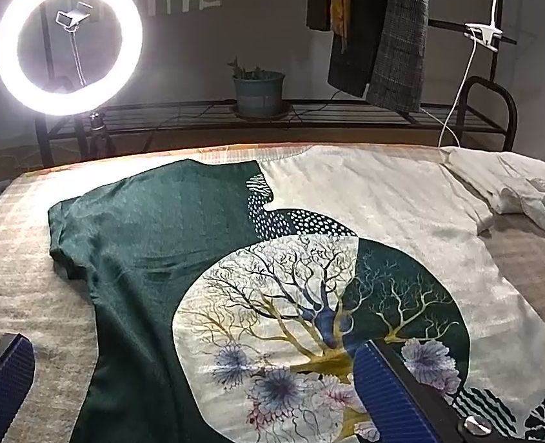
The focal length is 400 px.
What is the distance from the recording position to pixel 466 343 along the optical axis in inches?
13.50

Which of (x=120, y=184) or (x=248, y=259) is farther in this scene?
(x=120, y=184)

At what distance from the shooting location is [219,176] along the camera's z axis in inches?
23.45

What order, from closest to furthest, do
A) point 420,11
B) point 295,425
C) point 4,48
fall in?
point 295,425 → point 4,48 → point 420,11

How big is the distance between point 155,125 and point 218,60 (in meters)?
0.60

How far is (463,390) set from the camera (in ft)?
0.98

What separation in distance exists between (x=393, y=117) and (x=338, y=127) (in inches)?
10.11

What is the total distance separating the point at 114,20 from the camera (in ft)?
1.91

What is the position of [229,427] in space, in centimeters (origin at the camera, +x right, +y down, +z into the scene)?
(-2.6, 15.6, 27.0)

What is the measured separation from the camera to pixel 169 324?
0.35 meters

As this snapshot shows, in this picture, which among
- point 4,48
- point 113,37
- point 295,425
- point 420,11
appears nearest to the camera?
point 295,425

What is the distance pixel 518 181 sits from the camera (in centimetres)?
60.2

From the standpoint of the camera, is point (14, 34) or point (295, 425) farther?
point (14, 34)

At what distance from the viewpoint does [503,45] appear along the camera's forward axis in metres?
1.53

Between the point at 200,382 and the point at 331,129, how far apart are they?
36.84 inches

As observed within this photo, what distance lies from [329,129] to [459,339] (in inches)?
33.75

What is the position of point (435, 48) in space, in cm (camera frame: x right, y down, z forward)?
(80.2, -79.5, 163.1)

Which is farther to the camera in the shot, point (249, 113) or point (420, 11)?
point (249, 113)

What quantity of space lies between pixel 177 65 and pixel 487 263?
4.579ft

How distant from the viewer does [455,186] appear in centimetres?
59.4

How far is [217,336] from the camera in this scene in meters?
0.35

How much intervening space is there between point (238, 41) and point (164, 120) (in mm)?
608

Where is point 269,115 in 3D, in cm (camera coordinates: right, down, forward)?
(-0.3, -29.7, 108.6)
